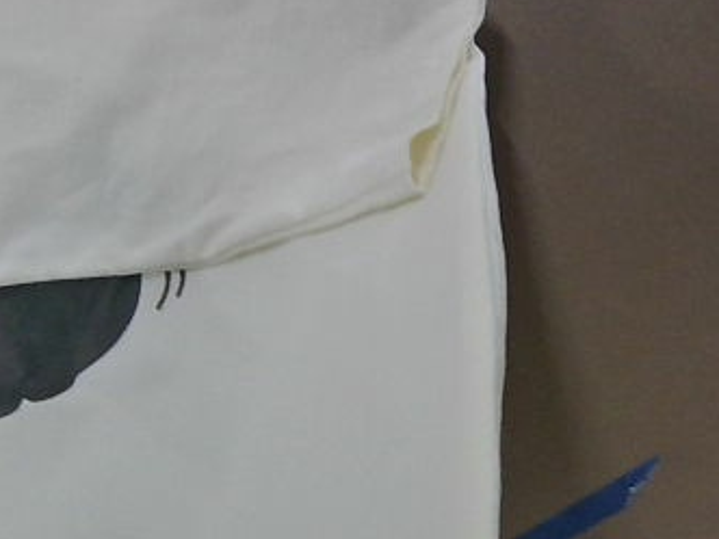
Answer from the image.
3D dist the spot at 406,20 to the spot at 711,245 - 0.145 metres
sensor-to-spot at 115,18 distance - 0.428 metres
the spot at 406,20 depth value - 0.389 metres
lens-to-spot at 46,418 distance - 0.422 metres
